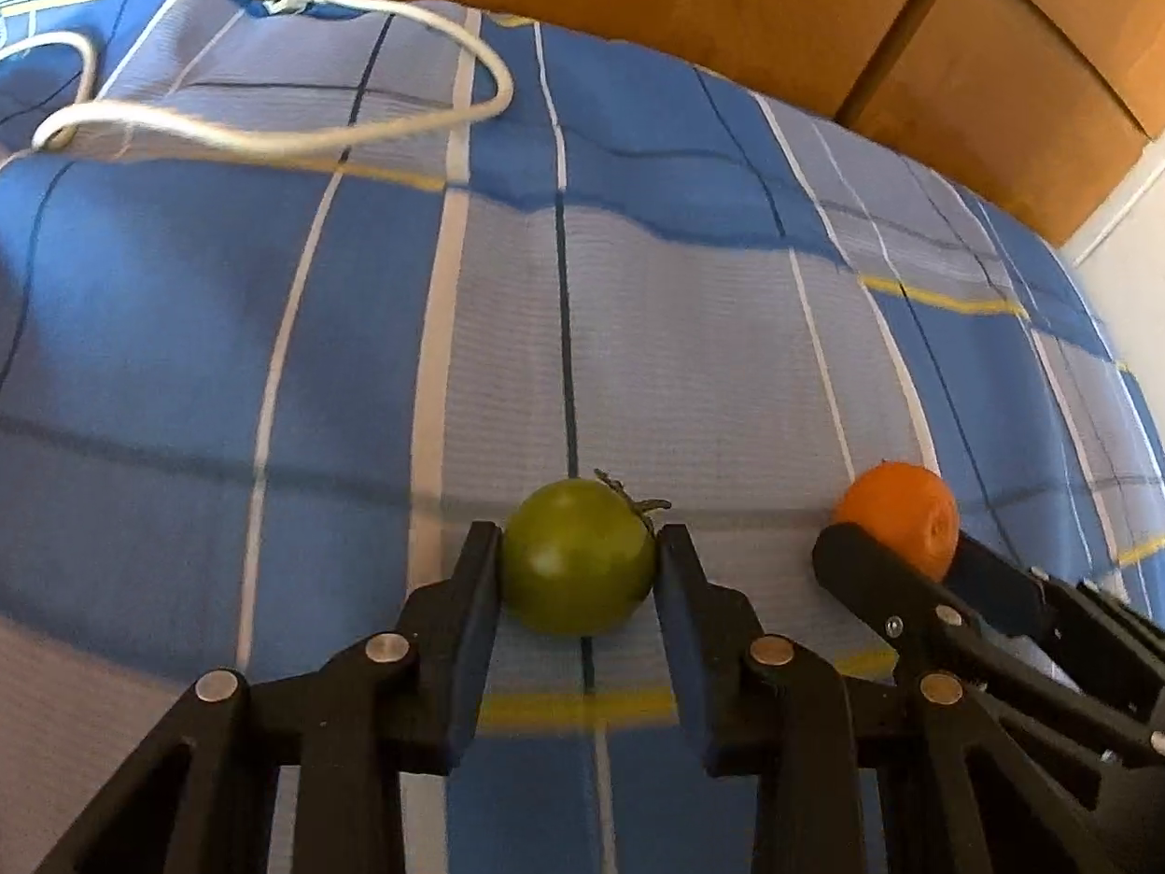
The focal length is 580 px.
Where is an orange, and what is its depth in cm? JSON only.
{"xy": [905, 506], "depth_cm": 13.2}
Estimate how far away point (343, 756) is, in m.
0.054
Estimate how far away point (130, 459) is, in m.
0.107
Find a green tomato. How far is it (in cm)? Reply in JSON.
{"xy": [578, 544], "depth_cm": 10.1}
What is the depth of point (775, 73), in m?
0.318
